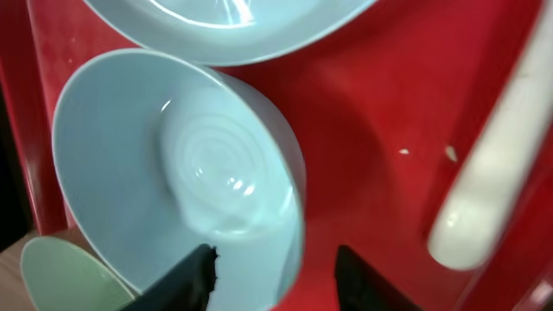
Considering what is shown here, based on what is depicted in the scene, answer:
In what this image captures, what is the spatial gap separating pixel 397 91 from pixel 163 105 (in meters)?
0.108

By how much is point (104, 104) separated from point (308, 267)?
0.131m

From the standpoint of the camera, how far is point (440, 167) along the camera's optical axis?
4.45 inches

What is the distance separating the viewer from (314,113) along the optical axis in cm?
12.5

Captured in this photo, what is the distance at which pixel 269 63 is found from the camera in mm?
125

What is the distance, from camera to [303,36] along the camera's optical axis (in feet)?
0.357

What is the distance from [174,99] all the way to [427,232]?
133mm

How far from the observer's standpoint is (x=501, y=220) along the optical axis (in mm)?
104

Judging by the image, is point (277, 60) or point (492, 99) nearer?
point (492, 99)

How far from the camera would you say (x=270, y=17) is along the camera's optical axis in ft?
0.383

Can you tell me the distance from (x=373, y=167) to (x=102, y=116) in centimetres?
12.4

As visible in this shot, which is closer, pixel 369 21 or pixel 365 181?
pixel 369 21

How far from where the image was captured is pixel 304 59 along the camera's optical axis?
119 mm

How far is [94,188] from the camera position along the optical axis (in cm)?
13.8

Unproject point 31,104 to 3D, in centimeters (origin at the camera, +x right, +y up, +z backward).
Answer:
(-16.1, 3.4, -18.5)

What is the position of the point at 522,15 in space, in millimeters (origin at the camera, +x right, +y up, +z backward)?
(79, 44, -89)

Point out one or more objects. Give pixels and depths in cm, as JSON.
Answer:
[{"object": "white spoon", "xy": [488, 176], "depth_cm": 9.9}, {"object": "small light blue bowl", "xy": [173, 164], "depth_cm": 15.6}]

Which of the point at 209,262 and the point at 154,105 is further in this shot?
the point at 154,105
